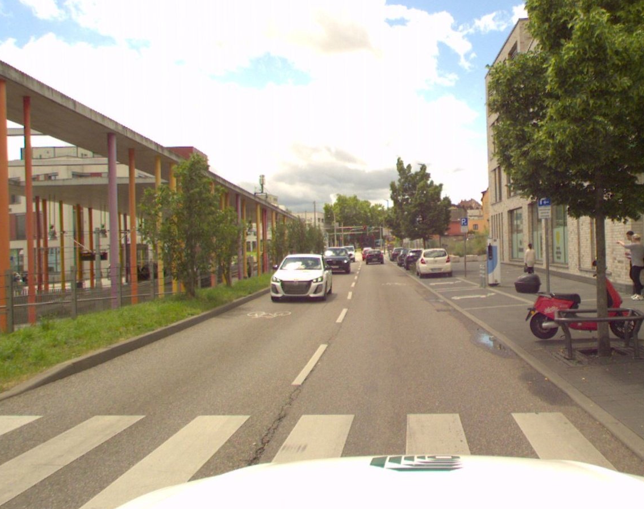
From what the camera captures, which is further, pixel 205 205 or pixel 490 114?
pixel 205 205

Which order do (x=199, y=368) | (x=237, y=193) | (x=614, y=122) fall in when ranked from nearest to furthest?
(x=614, y=122) → (x=199, y=368) → (x=237, y=193)

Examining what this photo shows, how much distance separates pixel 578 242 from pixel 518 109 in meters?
13.8

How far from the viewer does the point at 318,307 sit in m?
15.8

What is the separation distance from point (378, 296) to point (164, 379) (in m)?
11.8

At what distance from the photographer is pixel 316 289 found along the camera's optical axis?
17377 millimetres

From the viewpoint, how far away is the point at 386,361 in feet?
25.2

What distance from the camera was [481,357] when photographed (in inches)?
304

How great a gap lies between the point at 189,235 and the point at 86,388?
30.7 ft

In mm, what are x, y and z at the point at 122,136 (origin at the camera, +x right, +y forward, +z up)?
(-7128, 21624, 4287)

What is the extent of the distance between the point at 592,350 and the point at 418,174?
89.7ft

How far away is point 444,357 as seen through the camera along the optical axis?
7831 mm

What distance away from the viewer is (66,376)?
7.43 meters

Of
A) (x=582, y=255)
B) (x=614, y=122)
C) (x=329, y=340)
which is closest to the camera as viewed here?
(x=614, y=122)

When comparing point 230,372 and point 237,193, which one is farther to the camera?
point 237,193

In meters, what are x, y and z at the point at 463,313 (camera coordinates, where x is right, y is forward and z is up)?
(3.46, 12.94, -1.42)

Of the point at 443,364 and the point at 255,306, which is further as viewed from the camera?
the point at 255,306

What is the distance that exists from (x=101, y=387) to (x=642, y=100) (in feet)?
23.4

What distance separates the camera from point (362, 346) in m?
9.00

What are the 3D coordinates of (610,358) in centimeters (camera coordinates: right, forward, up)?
(380, 677, -135)

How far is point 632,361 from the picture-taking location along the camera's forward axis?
6572 mm

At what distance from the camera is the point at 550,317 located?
28.3 ft

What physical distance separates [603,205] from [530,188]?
1120 mm
